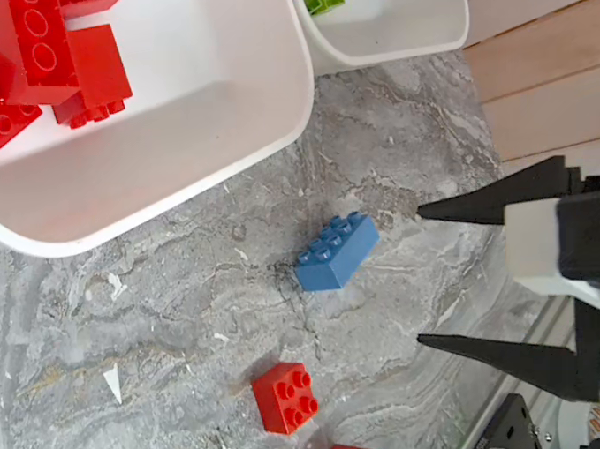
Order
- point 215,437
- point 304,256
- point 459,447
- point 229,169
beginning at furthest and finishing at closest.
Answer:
1. point 459,447
2. point 304,256
3. point 215,437
4. point 229,169

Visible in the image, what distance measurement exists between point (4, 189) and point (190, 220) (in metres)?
0.12

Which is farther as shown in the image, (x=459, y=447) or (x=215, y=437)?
(x=459, y=447)

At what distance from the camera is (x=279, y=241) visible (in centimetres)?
42.4

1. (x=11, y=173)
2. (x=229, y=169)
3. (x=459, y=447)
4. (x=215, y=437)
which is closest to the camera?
(x=11, y=173)

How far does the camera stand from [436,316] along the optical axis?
0.56 metres

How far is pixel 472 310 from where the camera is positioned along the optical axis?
613mm

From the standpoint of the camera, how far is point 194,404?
13.67 inches

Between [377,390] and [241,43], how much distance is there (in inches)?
10.36

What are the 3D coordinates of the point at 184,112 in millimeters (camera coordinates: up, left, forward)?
(66, 74, 368)

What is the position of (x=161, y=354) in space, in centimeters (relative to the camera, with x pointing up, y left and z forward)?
(-6.9, 8.0, 33.2)

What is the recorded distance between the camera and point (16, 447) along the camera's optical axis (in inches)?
10.25

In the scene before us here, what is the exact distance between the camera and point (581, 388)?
1.071ft

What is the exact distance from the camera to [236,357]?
0.38m

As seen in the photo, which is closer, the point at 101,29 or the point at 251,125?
the point at 101,29

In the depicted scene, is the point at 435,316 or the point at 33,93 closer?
the point at 33,93

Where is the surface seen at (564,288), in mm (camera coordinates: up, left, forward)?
(-23, -97, 269)

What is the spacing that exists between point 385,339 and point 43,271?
0.29 m

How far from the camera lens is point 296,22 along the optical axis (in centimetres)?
36.3

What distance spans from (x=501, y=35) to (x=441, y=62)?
11.3 cm

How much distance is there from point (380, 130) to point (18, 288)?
355 millimetres

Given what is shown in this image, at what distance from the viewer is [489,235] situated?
2.169 ft
